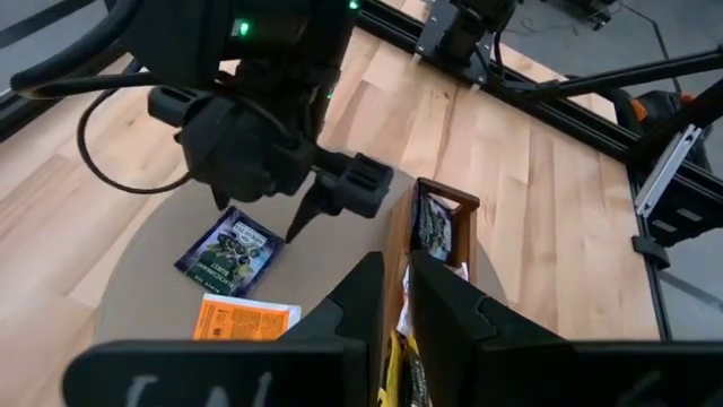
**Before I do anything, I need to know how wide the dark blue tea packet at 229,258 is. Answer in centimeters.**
6.4

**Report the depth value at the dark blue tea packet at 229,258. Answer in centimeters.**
32.3

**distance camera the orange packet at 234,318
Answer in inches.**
11.7

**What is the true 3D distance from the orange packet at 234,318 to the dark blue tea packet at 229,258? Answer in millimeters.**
54

